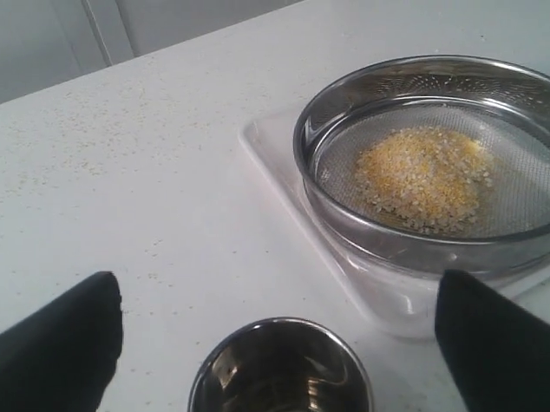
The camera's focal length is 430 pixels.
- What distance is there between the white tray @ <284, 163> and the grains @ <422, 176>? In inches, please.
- 4.6in.
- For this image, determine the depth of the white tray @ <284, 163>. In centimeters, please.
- 37.3cm.
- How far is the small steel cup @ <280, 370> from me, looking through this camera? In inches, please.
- 7.9in.
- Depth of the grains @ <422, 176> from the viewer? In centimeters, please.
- 31.9cm.
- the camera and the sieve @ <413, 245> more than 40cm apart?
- No.
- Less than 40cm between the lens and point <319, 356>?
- Yes.
